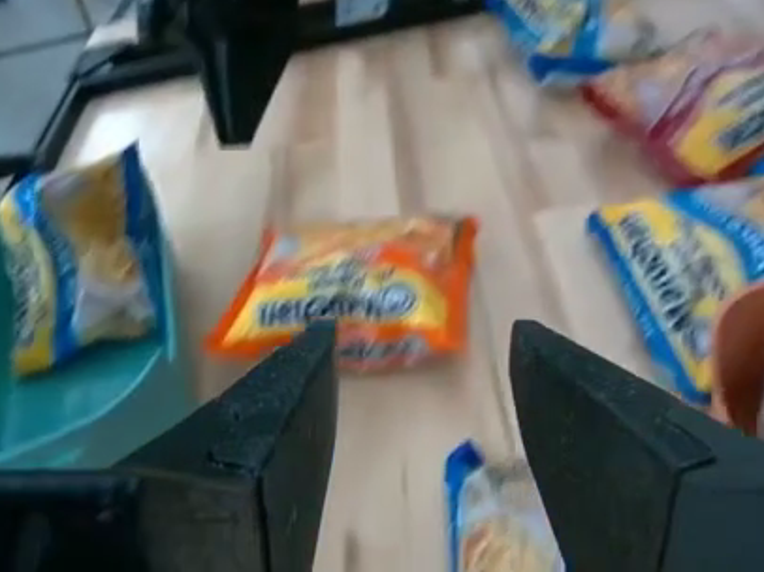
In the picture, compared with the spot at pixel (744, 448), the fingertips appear higher.
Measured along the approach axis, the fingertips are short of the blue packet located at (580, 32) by 40.8 cm.
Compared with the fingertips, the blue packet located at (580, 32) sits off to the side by 15.3 cm to the right.
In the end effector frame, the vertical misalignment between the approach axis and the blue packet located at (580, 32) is 4.5 cm up.
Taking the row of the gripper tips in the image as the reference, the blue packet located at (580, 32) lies above it.
